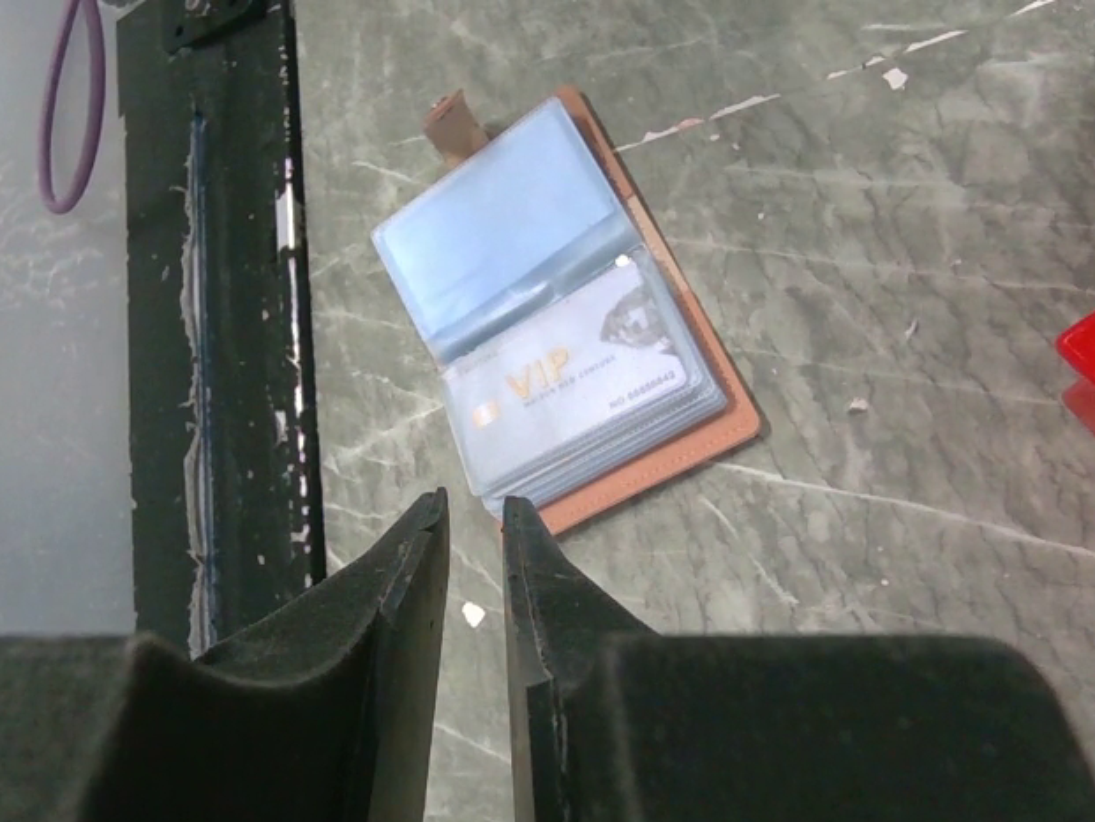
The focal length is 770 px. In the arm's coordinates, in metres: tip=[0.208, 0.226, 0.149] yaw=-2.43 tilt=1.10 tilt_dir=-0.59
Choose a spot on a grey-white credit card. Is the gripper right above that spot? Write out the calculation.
Grey-white credit card: at (582, 366)
Where the gripper would land: (669, 529)
Offset right in the image ~ -0.026 m
Offset up in the image ~ 0.058 m
Image right, in the arm's axes = (cos(yaw), sin(yaw)) = (cos(-2.43), sin(-2.43)) = (-0.757, -0.653)
Image up, in the arm's axes = (-sin(yaw), cos(yaw)) = (0.653, -0.757)
Move = offset right * image right + offset up * image up = -0.026 * (-0.757, -0.653) + 0.058 * (0.653, -0.757) = (0.058, -0.027) m
New position = tip + move = (0.208, 0.226) + (0.058, -0.027) = (0.266, 0.199) m
Distance to move = sqrt(0.058**2 + (-0.027)**2) = 0.064 m
Lined up (within 0.02 m)? 0.064 >= 0.02, so no
